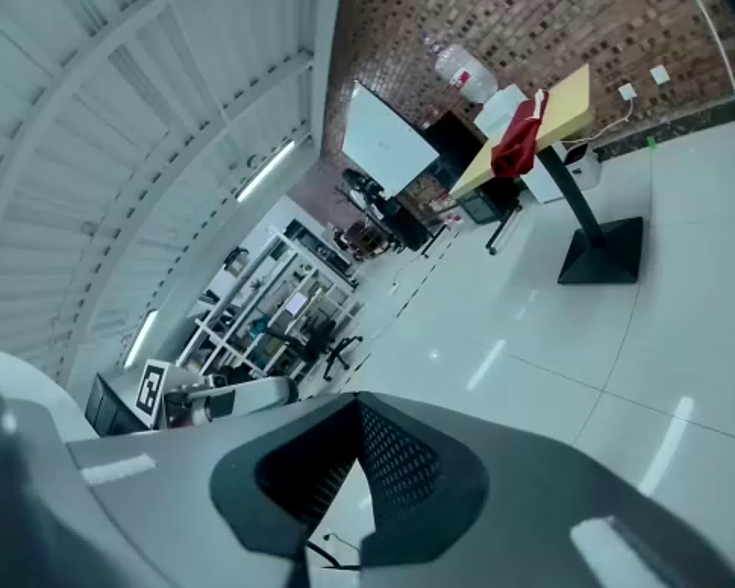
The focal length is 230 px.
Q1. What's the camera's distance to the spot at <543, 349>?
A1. Its depth is about 2.9 ft.

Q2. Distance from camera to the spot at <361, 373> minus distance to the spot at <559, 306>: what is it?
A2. Close to 4.2 ft.

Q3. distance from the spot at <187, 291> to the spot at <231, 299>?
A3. 3.2 ft or so.

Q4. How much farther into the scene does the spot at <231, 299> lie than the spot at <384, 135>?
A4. by 5.8 ft

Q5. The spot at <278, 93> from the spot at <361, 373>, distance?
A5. That's roughly 11.7 ft.

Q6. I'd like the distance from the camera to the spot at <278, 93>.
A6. About 7.4 ft.

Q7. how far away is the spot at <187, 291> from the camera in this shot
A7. Maybe 11.6 ft.

